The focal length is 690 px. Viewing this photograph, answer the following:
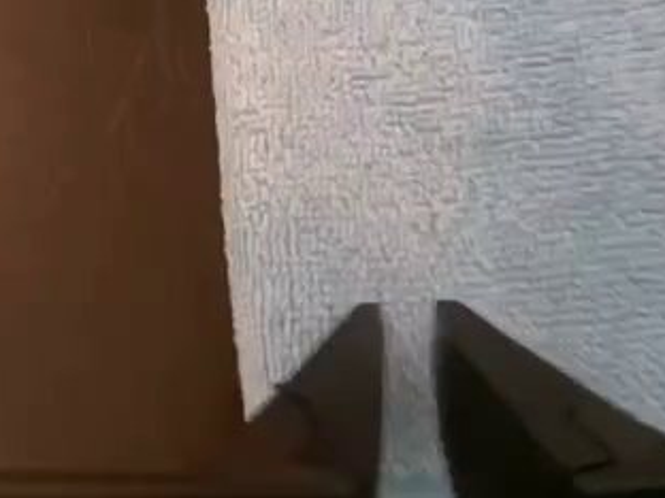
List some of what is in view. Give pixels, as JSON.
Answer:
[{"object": "towel", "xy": [410, 433]}]

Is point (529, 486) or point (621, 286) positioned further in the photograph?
point (621, 286)

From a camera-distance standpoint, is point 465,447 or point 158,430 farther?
point 158,430

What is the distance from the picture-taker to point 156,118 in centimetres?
14.5

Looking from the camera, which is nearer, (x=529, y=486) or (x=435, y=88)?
(x=529, y=486)

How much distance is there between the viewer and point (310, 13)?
0.14 m

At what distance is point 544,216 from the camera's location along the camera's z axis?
0.419 feet

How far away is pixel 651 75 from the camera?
0.415 ft

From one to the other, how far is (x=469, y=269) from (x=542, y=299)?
0.01 m

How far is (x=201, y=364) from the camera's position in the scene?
13.9cm

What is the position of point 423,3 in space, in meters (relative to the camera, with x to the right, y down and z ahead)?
(0.018, -0.049, 0.136)

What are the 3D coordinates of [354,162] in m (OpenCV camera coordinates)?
(0.005, -0.017, 0.136)

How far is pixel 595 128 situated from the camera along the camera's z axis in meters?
0.13

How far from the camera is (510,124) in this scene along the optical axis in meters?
0.13

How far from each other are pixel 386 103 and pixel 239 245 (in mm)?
41

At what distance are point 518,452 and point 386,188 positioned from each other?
0.07 metres

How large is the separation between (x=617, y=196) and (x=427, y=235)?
35mm

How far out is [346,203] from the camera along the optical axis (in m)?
0.14
